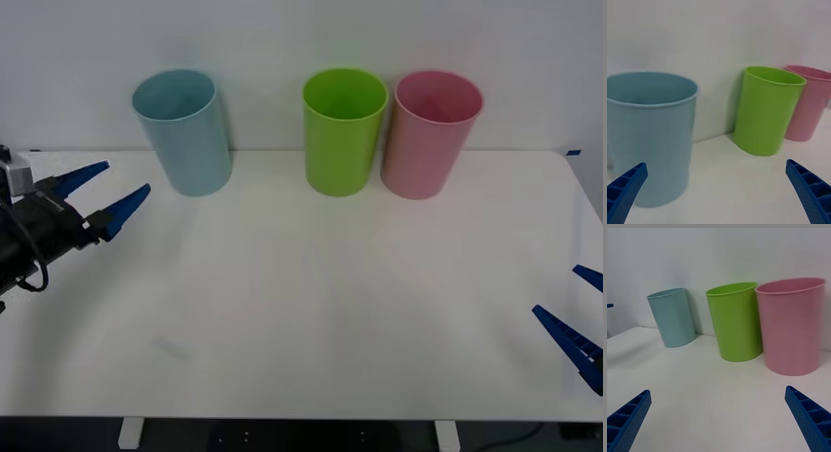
**Which has the larger distance to the camera, the blue bin at (651, 134) or pixel (819, 72)?**
pixel (819, 72)

**Camera-to-pixel (792, 17) range? Roughly is fine.**
54 centimetres

**Depth reading at pixel (659, 0)? Roughly is fine.**
34 centimetres

**Need depth of pixel (792, 108) from the camera. Roughly is fine.**
48 centimetres

